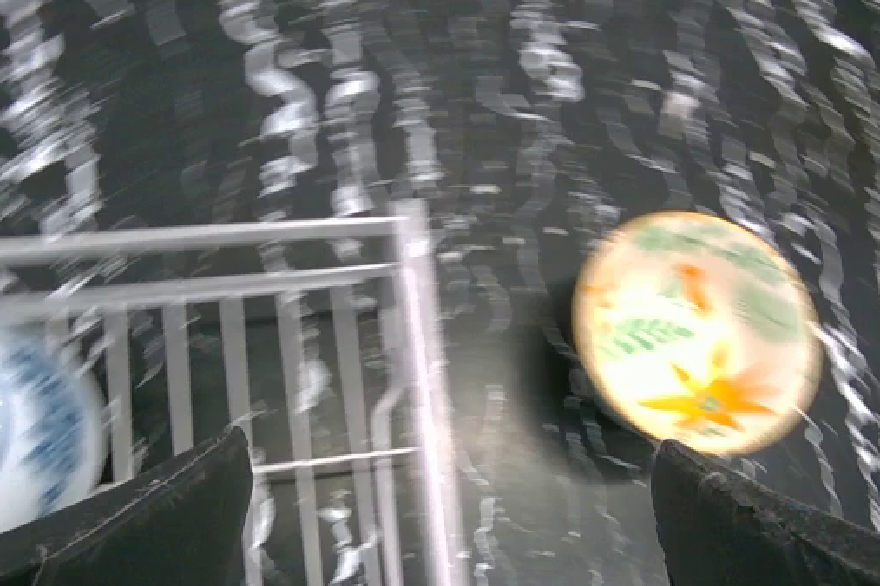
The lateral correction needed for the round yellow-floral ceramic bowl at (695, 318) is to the right.
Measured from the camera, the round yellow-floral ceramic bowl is 374 mm away.
